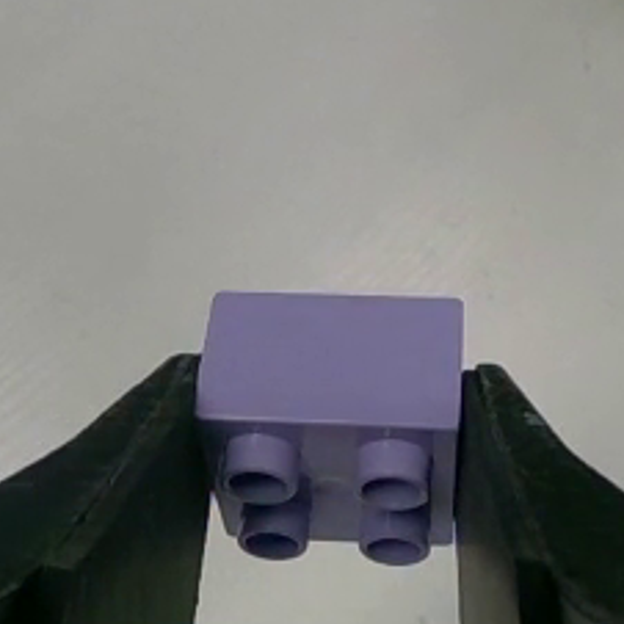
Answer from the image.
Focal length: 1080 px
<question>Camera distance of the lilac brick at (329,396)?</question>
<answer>It's 0.12 m away.</answer>
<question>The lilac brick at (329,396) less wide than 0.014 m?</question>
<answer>no</answer>
